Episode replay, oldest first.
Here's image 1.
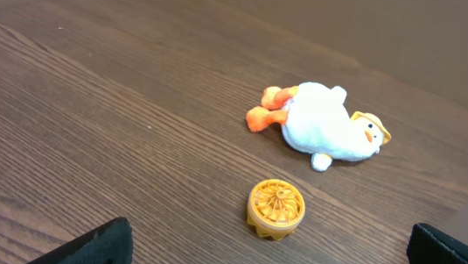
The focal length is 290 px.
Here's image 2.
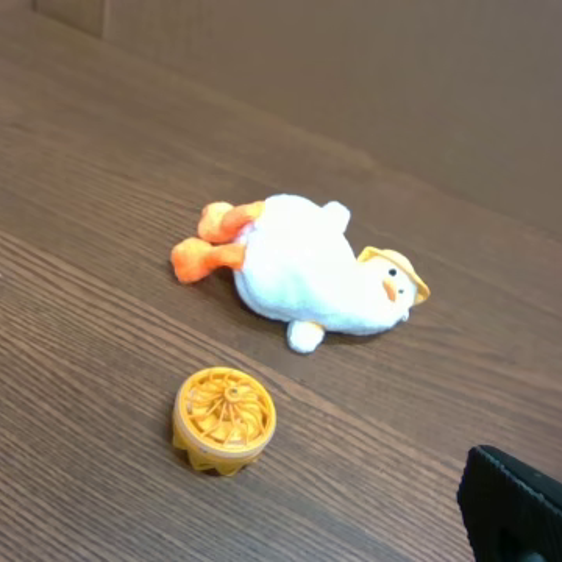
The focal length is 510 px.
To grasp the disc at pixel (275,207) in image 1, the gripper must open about 2in.
